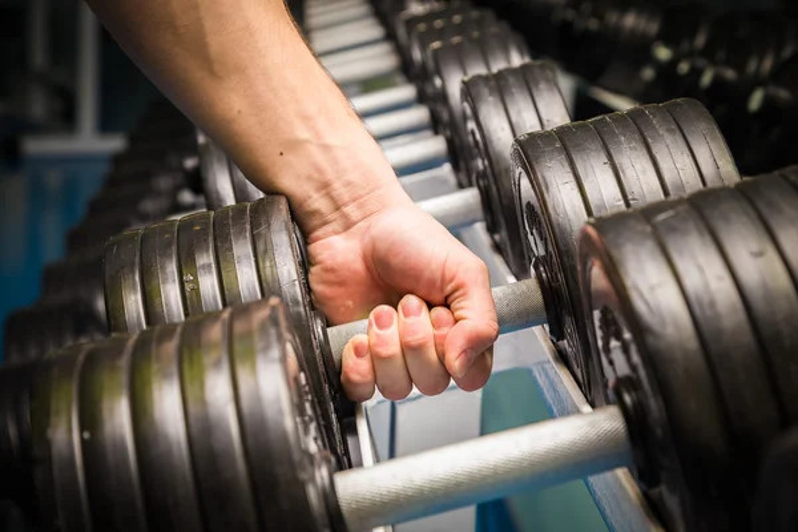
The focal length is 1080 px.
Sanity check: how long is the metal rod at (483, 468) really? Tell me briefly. 5.0 inches, roughly.
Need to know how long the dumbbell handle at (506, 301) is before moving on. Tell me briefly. Roughly 4.4 inches.
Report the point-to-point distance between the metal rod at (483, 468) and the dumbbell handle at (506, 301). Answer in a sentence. The distance is about 4.9 inches.
